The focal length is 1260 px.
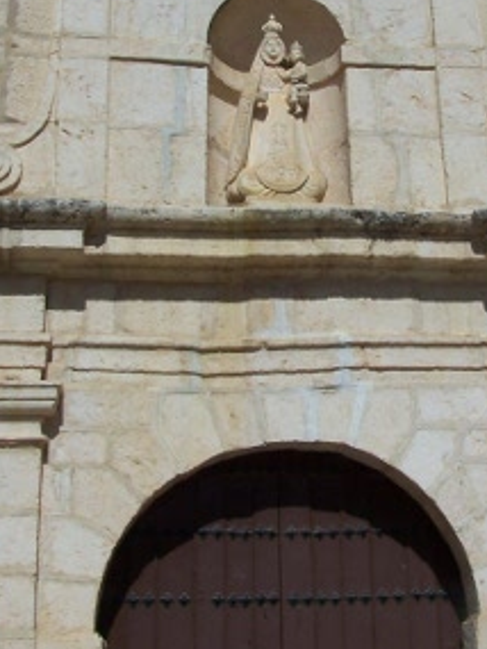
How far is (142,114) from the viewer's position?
4.76m

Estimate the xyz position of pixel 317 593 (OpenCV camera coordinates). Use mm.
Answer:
(263, 948, 4465)

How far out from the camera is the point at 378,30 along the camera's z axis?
16.3 ft

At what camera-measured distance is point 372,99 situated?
4.88 m

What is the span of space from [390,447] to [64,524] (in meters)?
1.14

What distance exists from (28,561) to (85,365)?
69 cm

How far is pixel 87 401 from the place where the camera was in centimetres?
439

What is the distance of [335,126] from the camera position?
4.96 meters

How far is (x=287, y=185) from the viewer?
472 cm

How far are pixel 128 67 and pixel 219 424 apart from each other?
144cm

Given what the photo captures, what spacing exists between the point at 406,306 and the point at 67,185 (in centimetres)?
131

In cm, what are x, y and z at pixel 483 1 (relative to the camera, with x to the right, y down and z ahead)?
(99, -133, 507)

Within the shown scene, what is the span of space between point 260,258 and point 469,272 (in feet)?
2.56

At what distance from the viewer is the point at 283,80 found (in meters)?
4.95

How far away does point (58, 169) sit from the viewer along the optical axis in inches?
183

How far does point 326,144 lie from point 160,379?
3.98ft

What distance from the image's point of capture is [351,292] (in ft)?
15.0

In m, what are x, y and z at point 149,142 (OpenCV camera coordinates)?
(-0.35, -0.68, 4.73)
